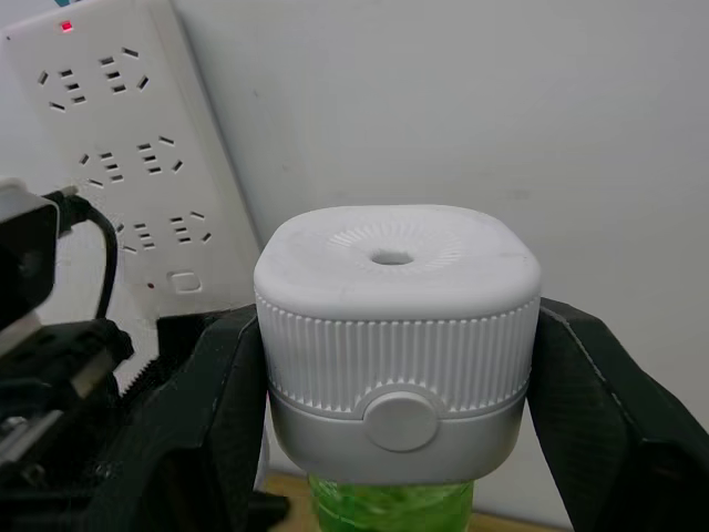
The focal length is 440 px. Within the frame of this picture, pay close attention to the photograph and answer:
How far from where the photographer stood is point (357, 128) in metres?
0.22

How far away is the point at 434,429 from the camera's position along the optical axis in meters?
0.07

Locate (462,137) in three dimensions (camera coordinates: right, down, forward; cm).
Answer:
(5.2, -6.2, 20.9)

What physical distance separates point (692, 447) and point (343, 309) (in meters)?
0.05

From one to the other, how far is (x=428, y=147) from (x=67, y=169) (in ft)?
0.65

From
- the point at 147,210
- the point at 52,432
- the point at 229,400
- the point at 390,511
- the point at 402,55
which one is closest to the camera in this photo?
the point at 229,400

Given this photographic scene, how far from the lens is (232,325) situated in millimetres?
81

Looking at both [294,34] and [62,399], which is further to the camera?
[294,34]

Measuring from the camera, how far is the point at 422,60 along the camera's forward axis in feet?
0.65

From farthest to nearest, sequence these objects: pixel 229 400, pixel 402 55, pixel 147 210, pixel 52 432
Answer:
1. pixel 147 210
2. pixel 402 55
3. pixel 52 432
4. pixel 229 400

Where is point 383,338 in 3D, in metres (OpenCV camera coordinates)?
(0.005, 0.012, 0.070)

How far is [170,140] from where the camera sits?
0.22 metres

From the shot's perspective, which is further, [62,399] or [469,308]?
[62,399]

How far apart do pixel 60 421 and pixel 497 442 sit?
11.9cm

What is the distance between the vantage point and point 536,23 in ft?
0.58

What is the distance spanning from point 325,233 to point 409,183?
13.5 centimetres

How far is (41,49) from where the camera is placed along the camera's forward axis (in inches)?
8.06

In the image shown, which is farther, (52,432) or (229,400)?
(52,432)

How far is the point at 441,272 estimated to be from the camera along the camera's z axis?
0.250ft

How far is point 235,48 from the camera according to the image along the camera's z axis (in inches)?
8.49

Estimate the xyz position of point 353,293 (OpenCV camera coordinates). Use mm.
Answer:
(0, 4, 71)

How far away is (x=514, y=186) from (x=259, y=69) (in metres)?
0.14
